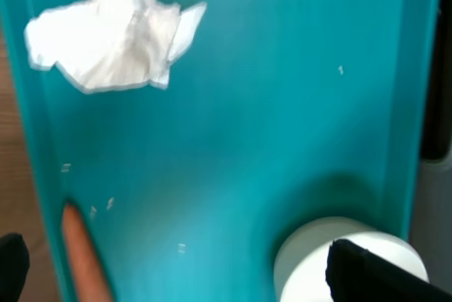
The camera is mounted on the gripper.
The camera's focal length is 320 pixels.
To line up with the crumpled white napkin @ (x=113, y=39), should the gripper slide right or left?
Left.
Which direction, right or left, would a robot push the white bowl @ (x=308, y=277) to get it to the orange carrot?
Left.
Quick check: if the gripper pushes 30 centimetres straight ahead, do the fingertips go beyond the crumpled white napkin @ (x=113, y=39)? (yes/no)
Yes.
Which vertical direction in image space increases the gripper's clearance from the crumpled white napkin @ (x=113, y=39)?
Down.
